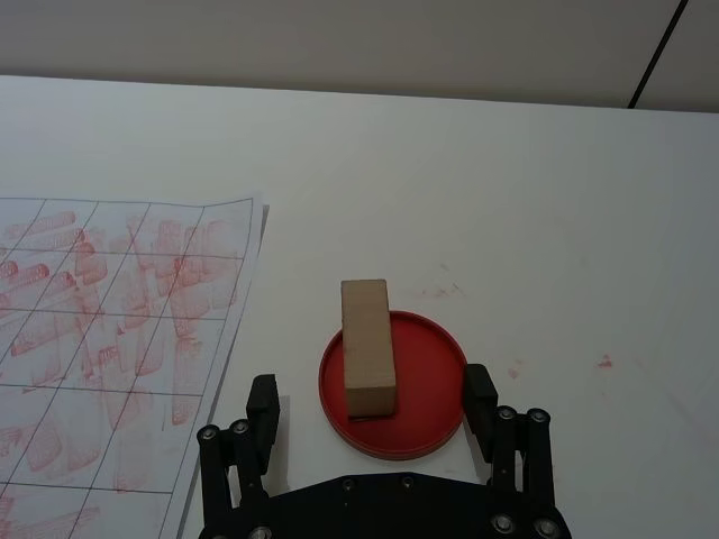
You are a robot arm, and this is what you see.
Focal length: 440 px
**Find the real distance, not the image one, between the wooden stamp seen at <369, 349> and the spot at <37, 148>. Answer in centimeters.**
26.8 centimeters.

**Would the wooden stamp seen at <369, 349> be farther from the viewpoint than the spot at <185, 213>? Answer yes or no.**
No.

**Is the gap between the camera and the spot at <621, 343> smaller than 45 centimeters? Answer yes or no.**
Yes.

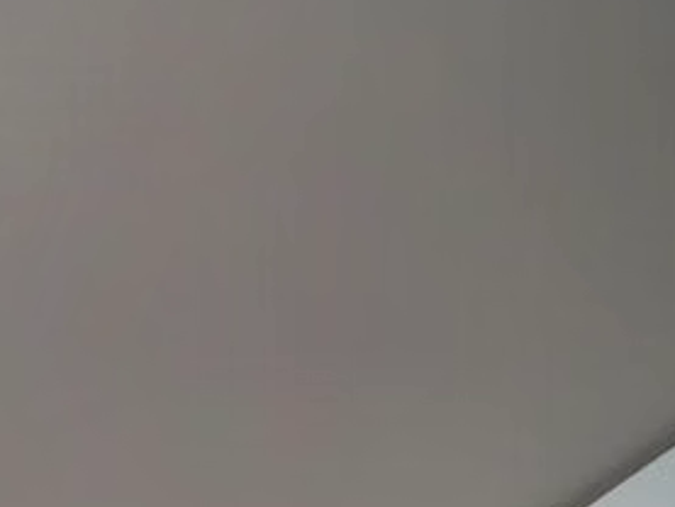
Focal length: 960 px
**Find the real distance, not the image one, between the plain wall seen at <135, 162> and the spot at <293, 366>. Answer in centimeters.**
11.0 centimeters.

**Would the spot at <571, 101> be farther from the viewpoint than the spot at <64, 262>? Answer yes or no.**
Yes.

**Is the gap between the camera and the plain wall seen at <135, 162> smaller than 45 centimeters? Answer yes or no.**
Yes.

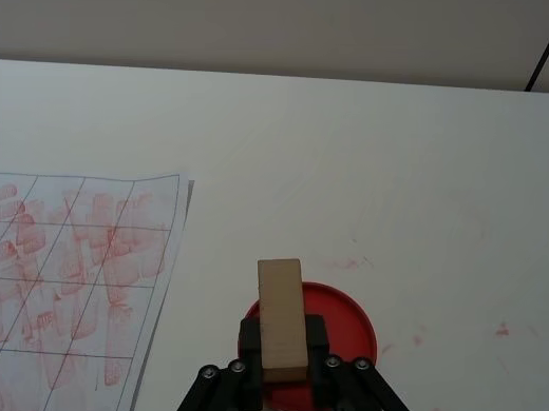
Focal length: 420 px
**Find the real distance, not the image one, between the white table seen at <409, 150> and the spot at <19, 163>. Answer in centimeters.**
26.3 centimeters.

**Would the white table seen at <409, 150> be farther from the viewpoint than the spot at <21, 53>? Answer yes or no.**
No.

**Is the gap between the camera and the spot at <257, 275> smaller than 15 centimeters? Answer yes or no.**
No.

